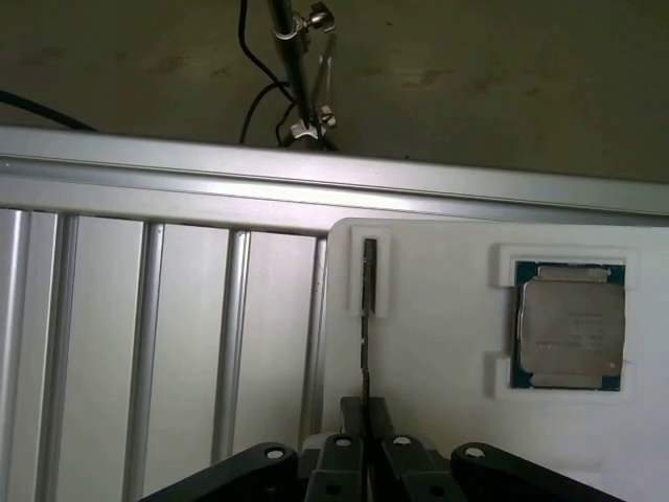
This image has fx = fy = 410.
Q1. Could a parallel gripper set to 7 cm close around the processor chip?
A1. yes

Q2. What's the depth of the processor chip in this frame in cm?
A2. 16.1 cm

